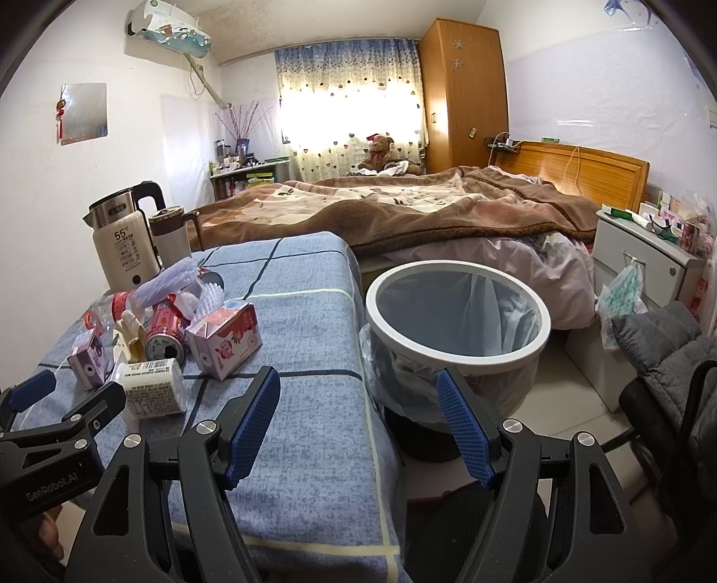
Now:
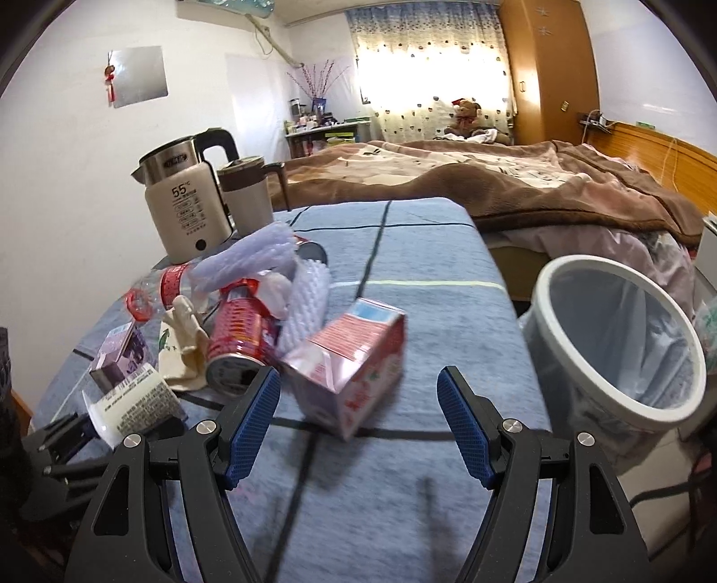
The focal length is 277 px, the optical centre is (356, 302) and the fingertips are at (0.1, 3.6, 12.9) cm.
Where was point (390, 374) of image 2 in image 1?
[250, 344]
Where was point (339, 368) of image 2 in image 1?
[210, 329]
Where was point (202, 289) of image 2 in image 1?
[141, 305]
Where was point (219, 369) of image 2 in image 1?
[152, 346]
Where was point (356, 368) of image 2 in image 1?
[219, 329]
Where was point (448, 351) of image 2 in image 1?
[290, 332]
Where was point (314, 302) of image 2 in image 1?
[209, 308]
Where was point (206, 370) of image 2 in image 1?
[145, 351]
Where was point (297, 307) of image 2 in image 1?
[199, 311]
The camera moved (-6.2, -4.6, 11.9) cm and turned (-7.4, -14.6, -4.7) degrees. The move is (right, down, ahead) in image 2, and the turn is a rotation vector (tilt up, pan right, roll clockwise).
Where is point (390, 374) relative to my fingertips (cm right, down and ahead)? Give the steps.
Same point in image 1: (250, 344)
Lens distortion: small
With the camera's turn undone = (250, 344) rotated by (7.4, 14.6, 4.7) degrees = (324, 301)
Disparity in y = 301 - 374 = -73 px
Pixels from centre = 301 - 302 = -1 px
Depth = (focal length * move down - pixels from centre * move ahead) / disparity = (277 * (-4.6) - (-1) * 11.9) / (-73) = (-1274.2 - (-11.9)) / (-73) = -1262.3 / (-73) = 17.3 cm
Right of the camera = (x - centre x) * depth / focal length = (390 - 356) * 17.3 / 277 = 2.1 cm
Down from the camera = (y - centre y) * depth / focal length = (374 - 302) * 17.3 / 277 = 4.5 cm
From the fingertips = (right, down, depth) - fingertips = (2.1, 4.5, 17.3) - (0.1, 3.6, 12.9) = (2.0, 0.9, 4.4) cm
Would closing now pinch that exact spot? no
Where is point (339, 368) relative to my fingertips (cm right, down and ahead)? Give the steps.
Same point in image 1: (210, 329)
Lens distortion: significant, but it mostly cancels in the depth
With the camera's turn undone = (210, 329) rotated by (7.4, 14.6, 4.7) degrees = (291, 284)
Disparity in y = 284 - 368 = -84 px
Pixels from centre = 284 - 302 = -18 px
Depth = (focal length * move down - pixels from centre * move ahead) / disparity = (277 * (-4.6) - (-18) * 11.9) / (-84) = (-1274.2 - (-214.2)) / (-84) = -1060 / (-84) = 12.6 cm
Right of the camera = (x - centre x) * depth / focal length = (339 - 356) * 12.6 / 277 = -0.8 cm
Down from the camera = (y - centre y) * depth / focal length = (368 - 302) * 12.6 / 277 = 3.0 cm
From the fingertips = (right, down, depth) - fingertips = (-0.8, 3.0, 12.6) - (0.1, 3.6, 12.9) = (-0.9, -0.6, -0.3) cm
Would closing now pinch that exact spot? yes
